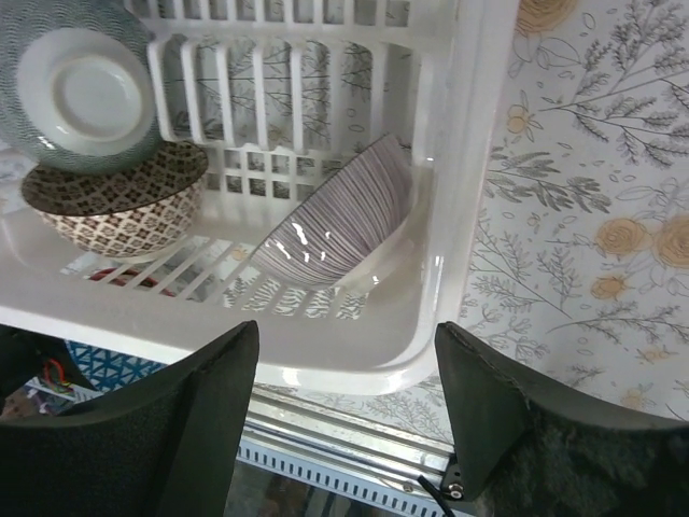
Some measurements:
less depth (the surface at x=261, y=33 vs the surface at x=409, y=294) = surface at x=409, y=294
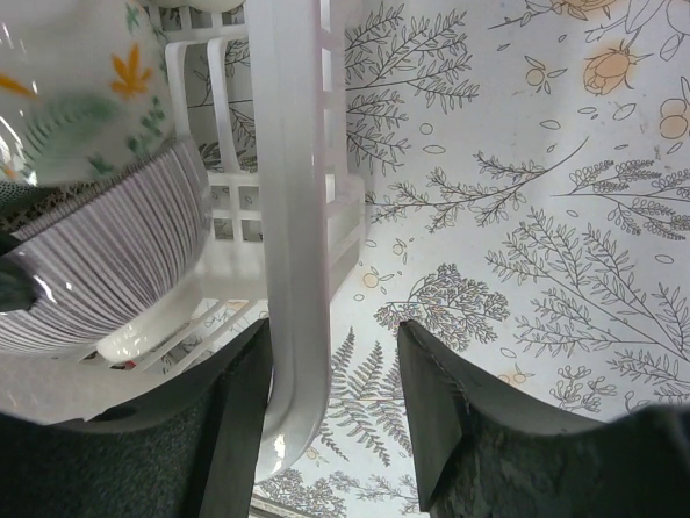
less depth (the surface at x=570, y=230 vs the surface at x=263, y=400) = surface at x=263, y=400
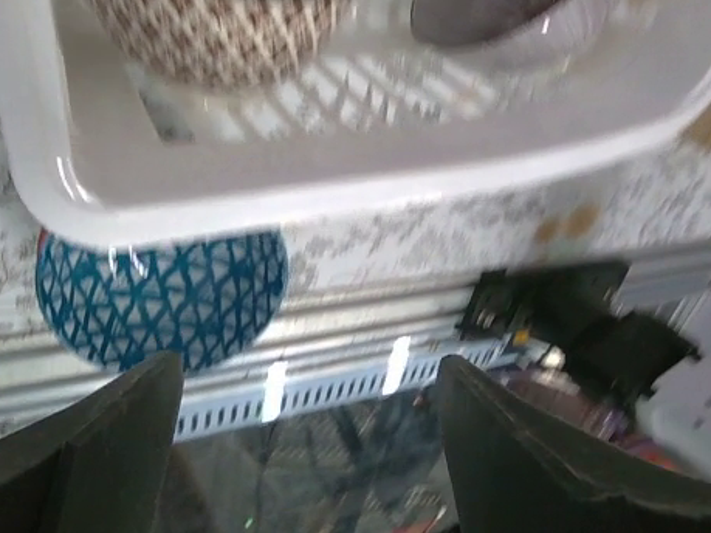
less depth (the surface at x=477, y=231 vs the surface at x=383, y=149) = surface at x=383, y=149
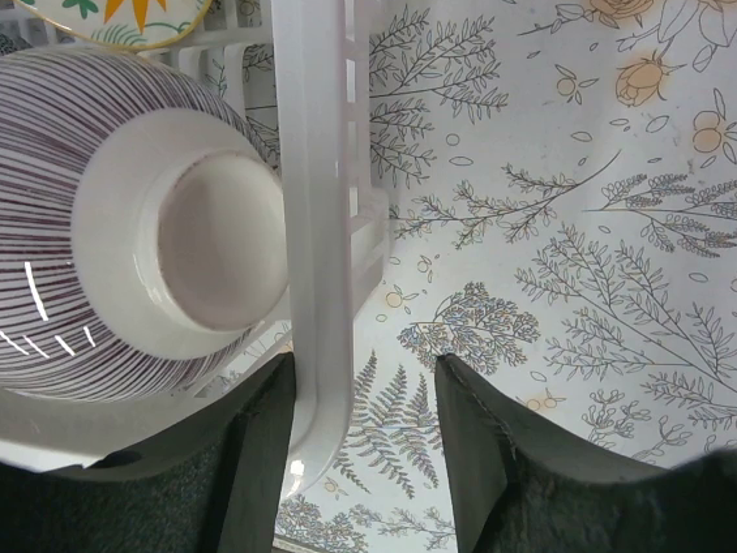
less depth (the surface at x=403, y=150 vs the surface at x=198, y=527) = surface at x=198, y=527
